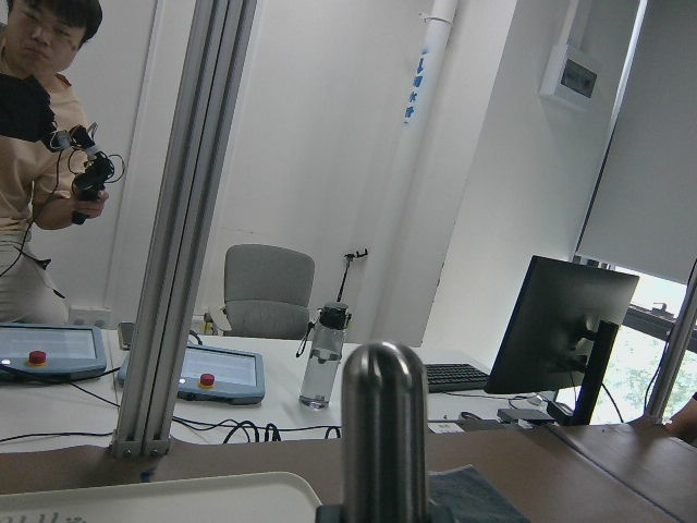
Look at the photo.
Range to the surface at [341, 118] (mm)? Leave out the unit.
2759

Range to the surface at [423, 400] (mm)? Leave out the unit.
121

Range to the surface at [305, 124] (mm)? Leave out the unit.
2680

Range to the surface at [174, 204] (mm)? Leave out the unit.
583

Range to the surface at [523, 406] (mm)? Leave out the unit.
1422

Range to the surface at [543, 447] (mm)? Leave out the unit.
970

